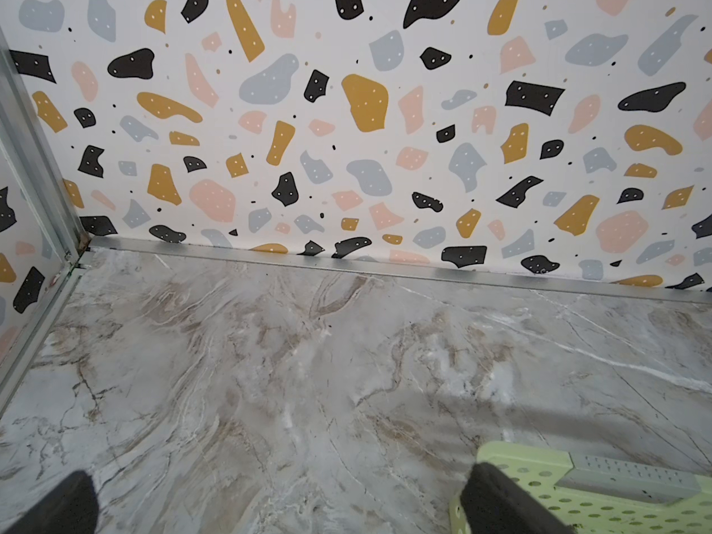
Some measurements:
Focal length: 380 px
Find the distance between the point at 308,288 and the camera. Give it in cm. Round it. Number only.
45
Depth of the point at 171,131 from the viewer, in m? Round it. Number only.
0.38
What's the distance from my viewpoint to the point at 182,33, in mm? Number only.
321
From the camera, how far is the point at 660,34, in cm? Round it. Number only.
38
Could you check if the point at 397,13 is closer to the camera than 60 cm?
yes
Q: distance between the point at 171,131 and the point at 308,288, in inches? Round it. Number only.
9
